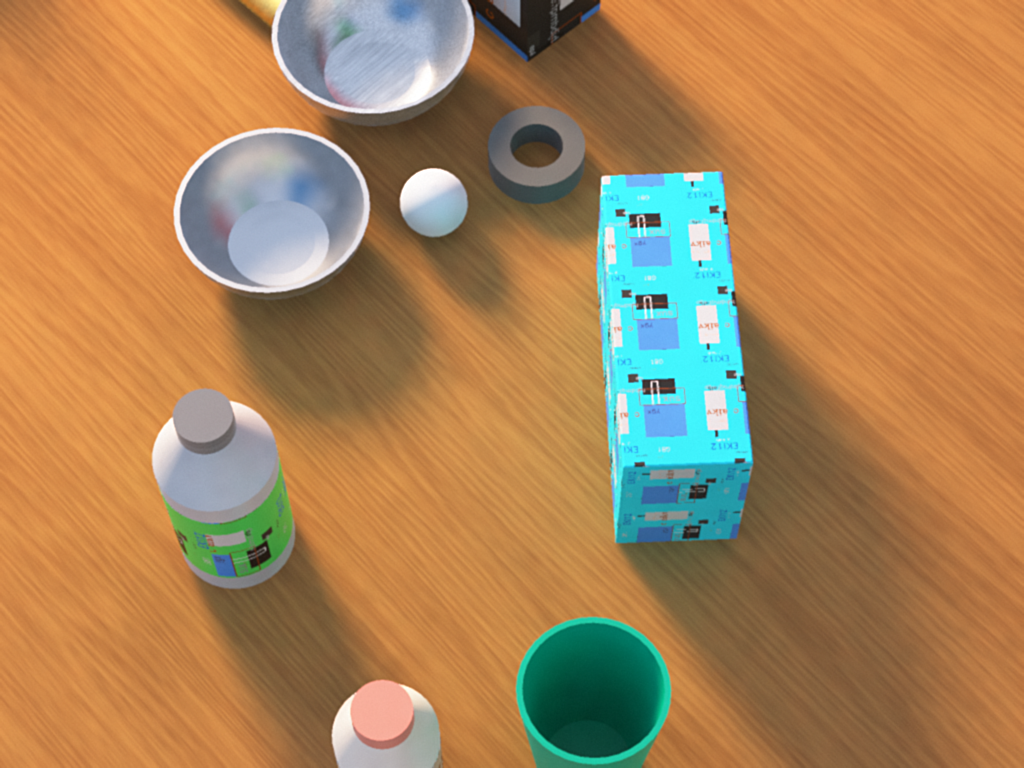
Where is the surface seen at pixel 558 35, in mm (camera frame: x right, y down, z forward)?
(29, -219, 1312)

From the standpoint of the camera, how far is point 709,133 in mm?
1282

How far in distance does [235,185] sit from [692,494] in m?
0.347

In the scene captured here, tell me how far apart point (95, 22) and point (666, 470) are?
506 millimetres

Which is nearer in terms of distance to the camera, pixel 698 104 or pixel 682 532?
pixel 682 532

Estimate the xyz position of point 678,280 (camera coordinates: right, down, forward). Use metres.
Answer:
(0.089, -0.056, 1.120)

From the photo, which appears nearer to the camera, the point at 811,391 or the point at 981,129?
the point at 811,391

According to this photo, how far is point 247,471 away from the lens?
1.050 meters

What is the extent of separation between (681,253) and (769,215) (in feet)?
0.472

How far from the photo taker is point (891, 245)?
4.079 ft

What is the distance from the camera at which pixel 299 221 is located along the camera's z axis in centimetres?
124.8

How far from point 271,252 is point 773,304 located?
298 millimetres

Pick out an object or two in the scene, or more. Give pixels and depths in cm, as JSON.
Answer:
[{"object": "cup", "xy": [592, 695], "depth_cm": 107.5}, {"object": "ball", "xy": [433, 202], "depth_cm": 121.5}]

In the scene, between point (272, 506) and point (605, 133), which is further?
point (605, 133)

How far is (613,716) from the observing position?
3.563ft

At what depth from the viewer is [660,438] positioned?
1.075 m

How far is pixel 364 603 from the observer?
113.6cm

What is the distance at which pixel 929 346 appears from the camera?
1.210 m
